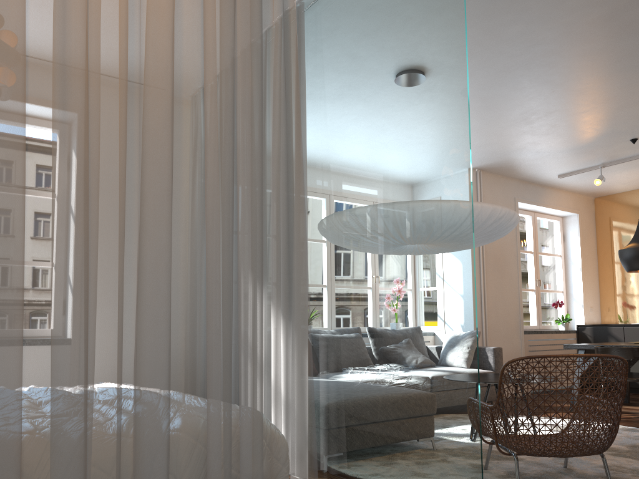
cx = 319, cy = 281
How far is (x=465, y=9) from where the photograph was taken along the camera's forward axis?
2.32 metres

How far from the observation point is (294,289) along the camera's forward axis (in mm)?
1745

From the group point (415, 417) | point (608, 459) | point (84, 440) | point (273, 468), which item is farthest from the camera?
point (608, 459)

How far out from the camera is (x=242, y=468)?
5.08 ft

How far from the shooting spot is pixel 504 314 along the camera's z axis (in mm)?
6859

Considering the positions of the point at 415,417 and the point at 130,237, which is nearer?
the point at 130,237

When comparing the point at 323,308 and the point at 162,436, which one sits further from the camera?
the point at 323,308

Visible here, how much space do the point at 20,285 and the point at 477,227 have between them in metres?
2.93

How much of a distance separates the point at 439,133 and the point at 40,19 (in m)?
1.60

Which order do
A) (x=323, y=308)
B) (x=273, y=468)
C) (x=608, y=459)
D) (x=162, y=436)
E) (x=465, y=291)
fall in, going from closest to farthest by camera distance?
(x=162, y=436) < (x=273, y=468) < (x=465, y=291) < (x=323, y=308) < (x=608, y=459)

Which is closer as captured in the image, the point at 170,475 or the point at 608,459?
the point at 170,475

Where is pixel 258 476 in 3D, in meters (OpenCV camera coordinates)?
(-0.17, 0.55, 1.56)

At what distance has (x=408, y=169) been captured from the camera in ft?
8.38

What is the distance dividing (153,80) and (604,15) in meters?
3.17

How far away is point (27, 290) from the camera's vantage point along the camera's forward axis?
129 centimetres

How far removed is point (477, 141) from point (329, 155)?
3.20 m

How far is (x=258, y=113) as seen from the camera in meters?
1.67

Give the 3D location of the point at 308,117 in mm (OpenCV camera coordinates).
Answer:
(-65, -969, 3269)

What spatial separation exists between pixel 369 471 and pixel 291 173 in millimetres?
1602

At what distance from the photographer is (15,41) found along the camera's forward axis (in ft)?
4.22

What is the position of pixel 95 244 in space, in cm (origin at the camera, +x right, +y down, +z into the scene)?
(-56, -9, 137)

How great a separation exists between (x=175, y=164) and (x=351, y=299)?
1.48 metres

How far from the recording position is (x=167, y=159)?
1479mm
